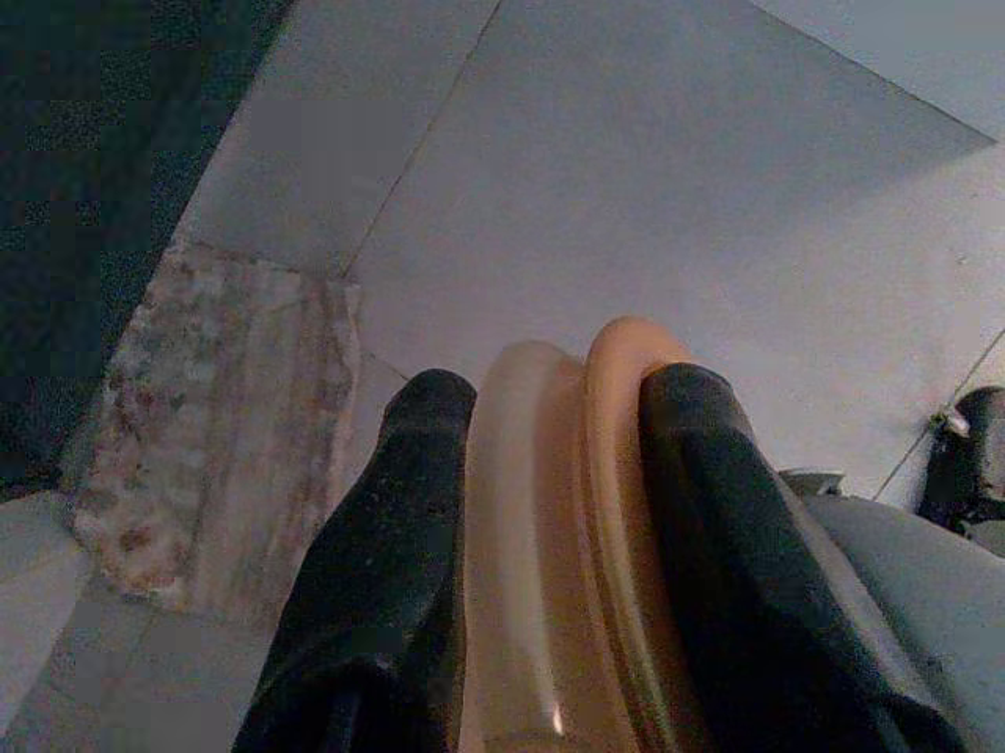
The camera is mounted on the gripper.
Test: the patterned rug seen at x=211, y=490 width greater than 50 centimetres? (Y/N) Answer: N
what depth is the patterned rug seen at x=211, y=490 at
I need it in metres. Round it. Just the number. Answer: 0.72
